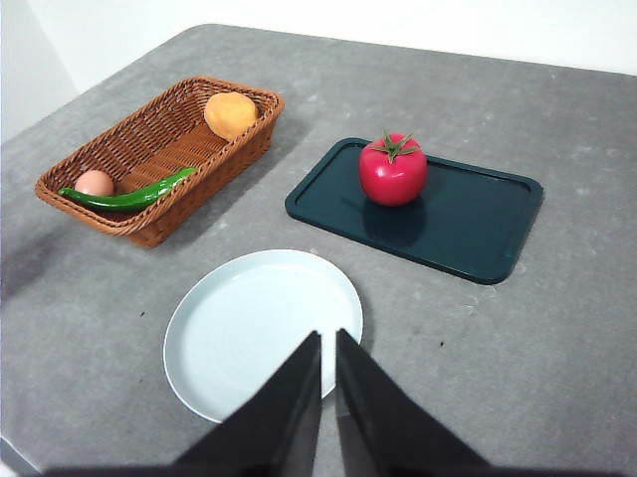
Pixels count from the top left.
Edge to edge, the tomato spans 0.073 m.
Along the camera's viewing axis, the pale plate is 0.423 m out.
In the real world, the longest dimension of the wicker basket is about 0.287 m.
